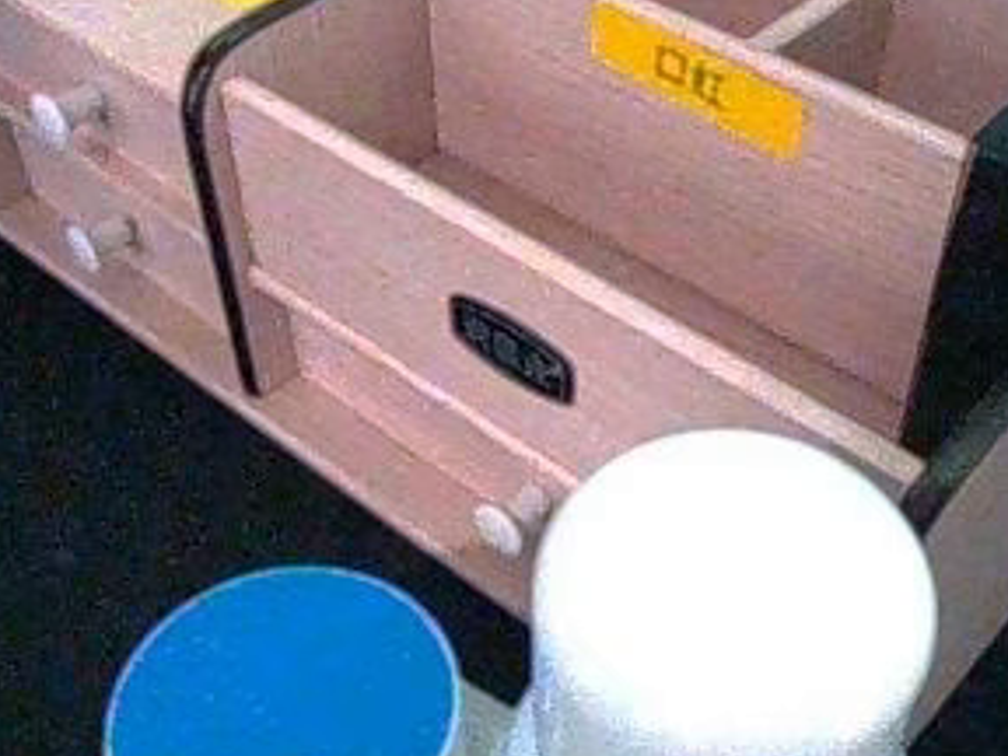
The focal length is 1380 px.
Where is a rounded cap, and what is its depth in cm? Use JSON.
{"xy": [729, 593], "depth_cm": 11.5}
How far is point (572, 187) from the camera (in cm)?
30.3
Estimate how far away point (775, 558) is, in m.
0.117
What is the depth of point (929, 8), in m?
0.289
